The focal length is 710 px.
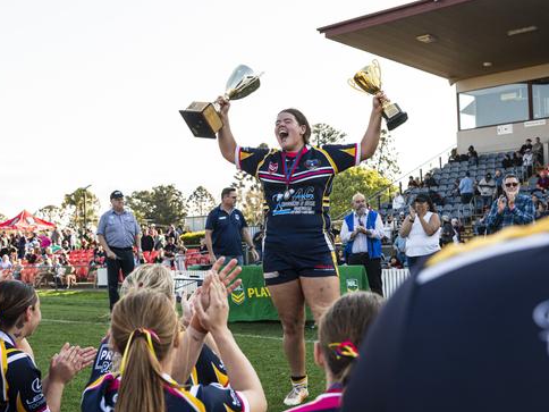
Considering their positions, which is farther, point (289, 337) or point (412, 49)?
point (412, 49)

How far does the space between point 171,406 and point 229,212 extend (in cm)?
855

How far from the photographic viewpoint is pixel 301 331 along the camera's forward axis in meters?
5.05

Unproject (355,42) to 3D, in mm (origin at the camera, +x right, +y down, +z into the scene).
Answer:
(2772, -5584, 24252)

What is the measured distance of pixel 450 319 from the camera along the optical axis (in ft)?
2.45

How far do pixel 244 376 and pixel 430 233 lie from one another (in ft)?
21.7

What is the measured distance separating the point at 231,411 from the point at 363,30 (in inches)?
862

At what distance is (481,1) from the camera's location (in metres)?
20.6

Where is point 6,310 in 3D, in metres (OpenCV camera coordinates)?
(-1.34, 0.52, 3.53)

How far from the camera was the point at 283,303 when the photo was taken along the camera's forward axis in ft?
16.5

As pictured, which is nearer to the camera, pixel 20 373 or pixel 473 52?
pixel 20 373

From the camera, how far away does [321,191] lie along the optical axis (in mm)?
4989

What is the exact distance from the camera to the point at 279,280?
16.3 ft

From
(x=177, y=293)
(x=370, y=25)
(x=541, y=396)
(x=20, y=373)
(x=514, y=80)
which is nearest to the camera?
(x=541, y=396)

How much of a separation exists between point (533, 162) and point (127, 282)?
22.9 metres

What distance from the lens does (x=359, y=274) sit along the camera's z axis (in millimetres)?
9884

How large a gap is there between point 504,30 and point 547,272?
2425 cm

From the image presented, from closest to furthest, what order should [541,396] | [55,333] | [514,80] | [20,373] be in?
[541,396]
[20,373]
[55,333]
[514,80]

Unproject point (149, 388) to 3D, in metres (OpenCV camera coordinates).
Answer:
(-0.40, 0.58, 2.24)

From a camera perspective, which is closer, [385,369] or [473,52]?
[385,369]

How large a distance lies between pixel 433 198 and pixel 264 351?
38.9 feet

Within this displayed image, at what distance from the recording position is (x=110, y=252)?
33.3ft

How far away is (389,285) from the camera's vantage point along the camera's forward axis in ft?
38.0
